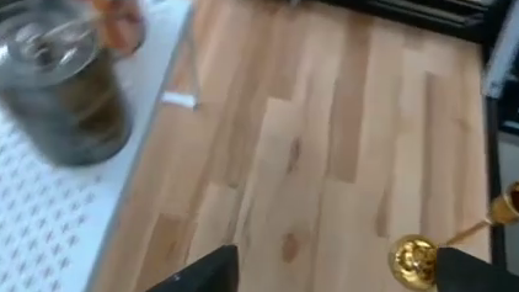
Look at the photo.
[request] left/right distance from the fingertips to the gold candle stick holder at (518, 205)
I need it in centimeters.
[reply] Right 15.9 centimeters
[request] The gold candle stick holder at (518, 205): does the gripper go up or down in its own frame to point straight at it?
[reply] Down
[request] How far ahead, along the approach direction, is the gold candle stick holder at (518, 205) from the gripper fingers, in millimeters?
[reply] Approx. 196 millimeters
